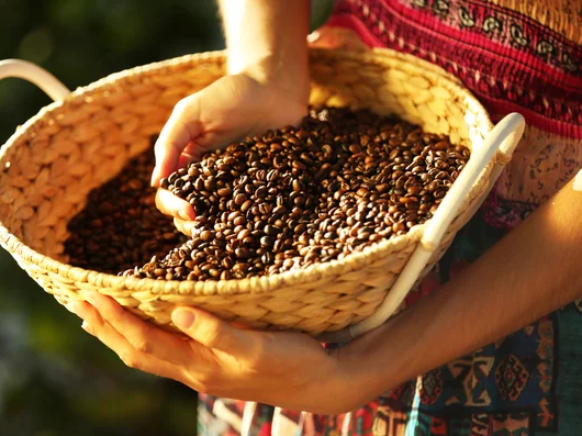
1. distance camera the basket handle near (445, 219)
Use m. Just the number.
0.681
